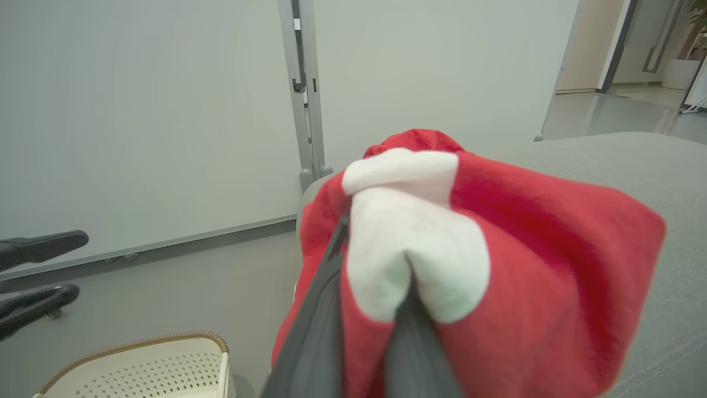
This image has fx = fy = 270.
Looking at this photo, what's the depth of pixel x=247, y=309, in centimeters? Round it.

About 69 cm from the camera.

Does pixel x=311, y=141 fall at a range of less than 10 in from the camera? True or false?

false

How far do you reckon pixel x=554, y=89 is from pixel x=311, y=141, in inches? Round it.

Best guess: 38 in.

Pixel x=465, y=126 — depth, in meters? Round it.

Around 0.99 m.

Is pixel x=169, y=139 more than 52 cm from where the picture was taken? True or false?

true

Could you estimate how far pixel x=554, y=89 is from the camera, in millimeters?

1036 mm, roughly.

